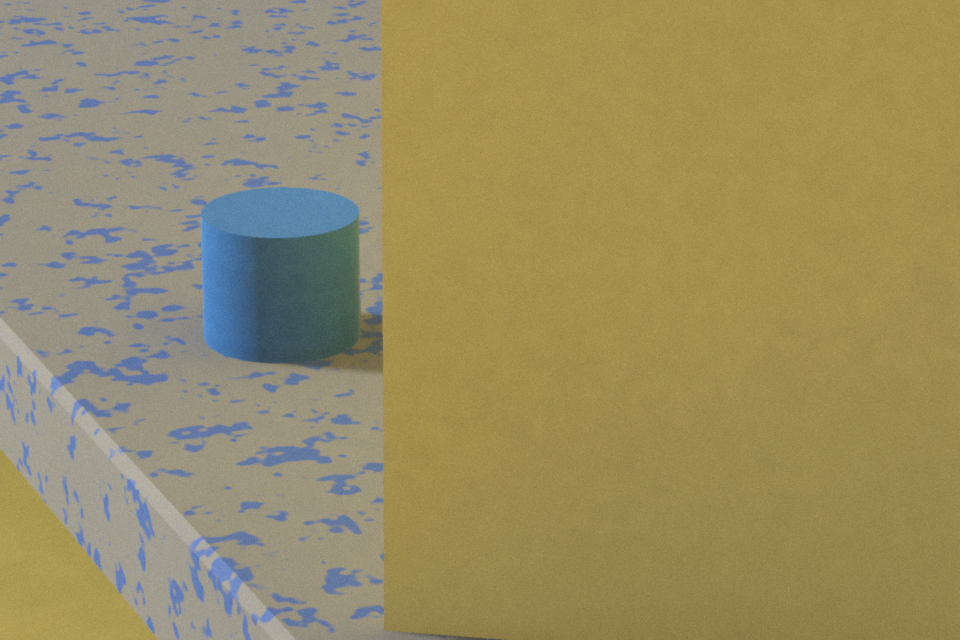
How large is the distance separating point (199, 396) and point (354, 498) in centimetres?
5.7

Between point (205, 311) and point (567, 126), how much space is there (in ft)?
0.556

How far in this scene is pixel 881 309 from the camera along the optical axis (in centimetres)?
48.2

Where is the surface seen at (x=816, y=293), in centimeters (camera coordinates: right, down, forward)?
(5.1, -0.4, 48.3)

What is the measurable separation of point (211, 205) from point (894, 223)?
0.195 meters

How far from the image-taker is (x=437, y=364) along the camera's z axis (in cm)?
49.7

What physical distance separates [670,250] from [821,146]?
28mm

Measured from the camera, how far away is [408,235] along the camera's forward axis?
0.490 m

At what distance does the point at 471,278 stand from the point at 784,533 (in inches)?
2.51

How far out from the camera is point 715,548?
50.0 cm

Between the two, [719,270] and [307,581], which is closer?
[719,270]

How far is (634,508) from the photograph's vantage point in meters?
0.500

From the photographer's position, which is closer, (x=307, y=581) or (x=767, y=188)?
(x=767, y=188)

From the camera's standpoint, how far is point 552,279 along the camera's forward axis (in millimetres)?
489

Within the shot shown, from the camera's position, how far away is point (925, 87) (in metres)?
0.469

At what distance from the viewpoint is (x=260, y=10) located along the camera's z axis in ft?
2.866

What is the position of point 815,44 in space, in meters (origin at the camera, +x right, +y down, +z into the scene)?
(0.050, -0.041, 0.469)

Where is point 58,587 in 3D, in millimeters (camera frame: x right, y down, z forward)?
(-345, 219, 2594)

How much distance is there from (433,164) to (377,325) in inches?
6.39

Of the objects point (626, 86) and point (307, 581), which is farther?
point (307, 581)

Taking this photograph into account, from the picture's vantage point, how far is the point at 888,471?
1.611 feet
